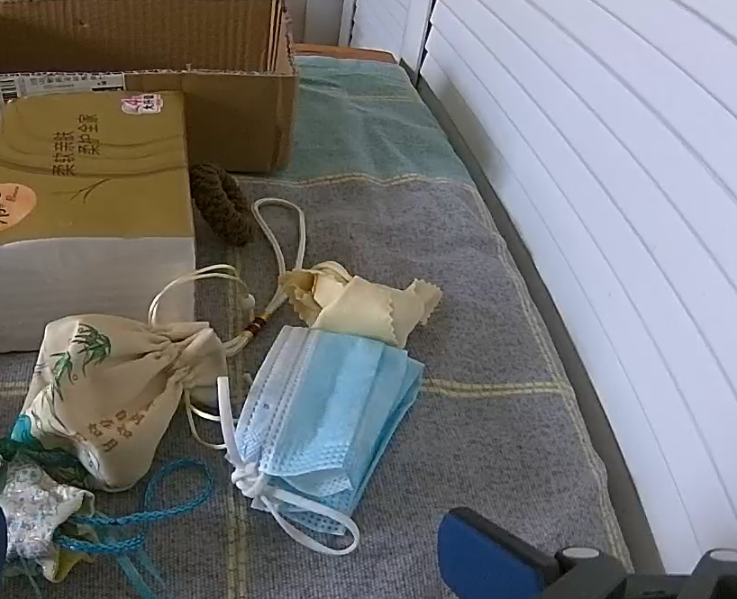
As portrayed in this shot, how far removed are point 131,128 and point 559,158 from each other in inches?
8.80

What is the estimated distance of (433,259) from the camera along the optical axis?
34.1cm

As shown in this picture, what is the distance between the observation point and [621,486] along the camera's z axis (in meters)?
0.276

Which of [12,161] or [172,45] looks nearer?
[12,161]

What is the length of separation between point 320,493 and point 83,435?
0.080 meters

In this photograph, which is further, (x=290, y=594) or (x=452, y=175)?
(x=452, y=175)

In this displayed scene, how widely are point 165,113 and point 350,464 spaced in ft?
0.643

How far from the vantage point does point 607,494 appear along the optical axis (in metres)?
0.264

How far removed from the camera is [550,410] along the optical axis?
11.38 inches

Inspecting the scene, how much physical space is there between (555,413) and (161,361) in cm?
16.9

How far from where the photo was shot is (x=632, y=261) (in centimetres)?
29.3

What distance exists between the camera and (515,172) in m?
0.407

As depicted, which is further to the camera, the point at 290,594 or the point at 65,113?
the point at 65,113

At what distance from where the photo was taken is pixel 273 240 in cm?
33.0

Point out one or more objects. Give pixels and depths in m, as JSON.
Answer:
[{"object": "cream cloth", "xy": [361, 295], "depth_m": 0.266}, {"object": "tissue pack", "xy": [82, 210], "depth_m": 0.241}, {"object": "blue masks", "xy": [325, 417], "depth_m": 0.226}]

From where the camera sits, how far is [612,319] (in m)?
0.309

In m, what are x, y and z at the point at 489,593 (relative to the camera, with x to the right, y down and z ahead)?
(0.023, 0.051, 0.110)

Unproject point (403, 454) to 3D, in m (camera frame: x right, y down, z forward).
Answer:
(0.014, 0.059, 0.255)
